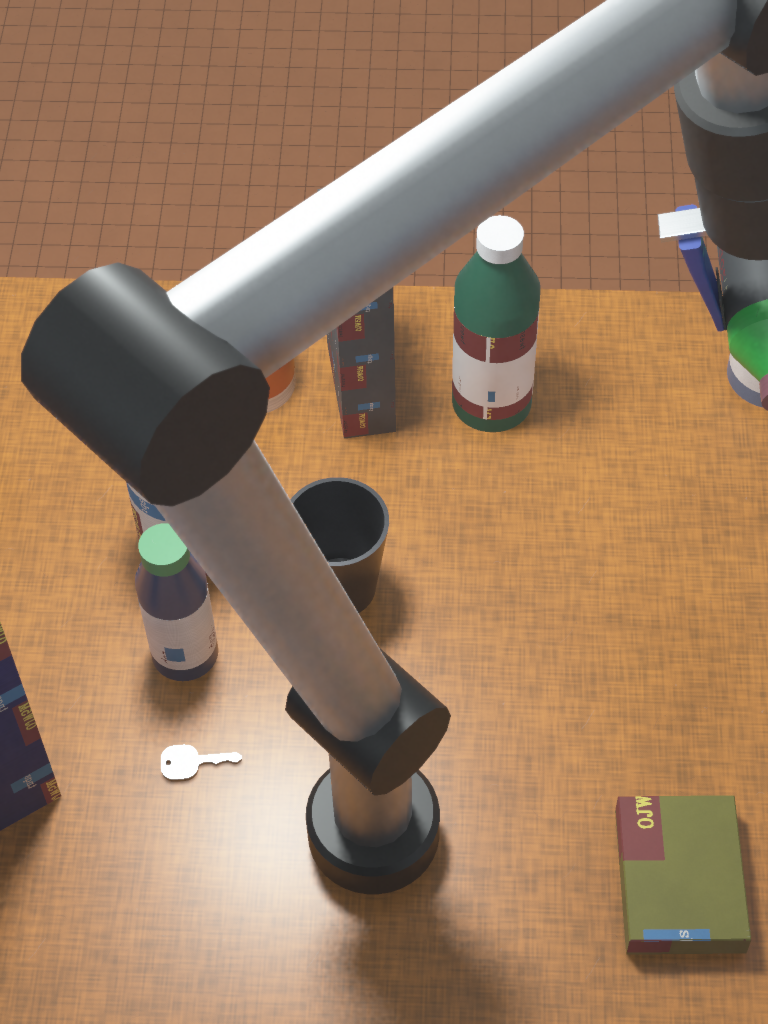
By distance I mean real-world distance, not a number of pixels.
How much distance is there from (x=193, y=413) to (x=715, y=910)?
601 millimetres

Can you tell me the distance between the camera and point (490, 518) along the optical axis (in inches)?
52.49

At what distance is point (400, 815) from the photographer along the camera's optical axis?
3.744ft

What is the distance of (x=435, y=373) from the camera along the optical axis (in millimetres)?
1405

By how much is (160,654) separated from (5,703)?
15.8 cm

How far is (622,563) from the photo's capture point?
131.1 cm

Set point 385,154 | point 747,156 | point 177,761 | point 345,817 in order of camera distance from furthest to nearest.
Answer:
point 177,761, point 345,817, point 747,156, point 385,154

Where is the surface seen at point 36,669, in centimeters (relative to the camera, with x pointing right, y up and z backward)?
(-22.8, -10.3, -127.2)

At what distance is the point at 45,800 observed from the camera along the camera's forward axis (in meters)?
1.21

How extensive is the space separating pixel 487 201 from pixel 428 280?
1.48m

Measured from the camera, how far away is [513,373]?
1322 mm

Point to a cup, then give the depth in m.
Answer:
[347, 531], 1.291 m

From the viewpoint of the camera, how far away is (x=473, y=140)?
773 millimetres

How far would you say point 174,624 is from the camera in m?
1.21

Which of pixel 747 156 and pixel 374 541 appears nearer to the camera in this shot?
pixel 747 156

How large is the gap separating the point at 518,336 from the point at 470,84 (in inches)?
47.75

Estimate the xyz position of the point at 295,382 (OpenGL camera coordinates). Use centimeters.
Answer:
(-6.4, 9.4, -140.1)

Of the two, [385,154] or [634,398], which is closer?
[385,154]
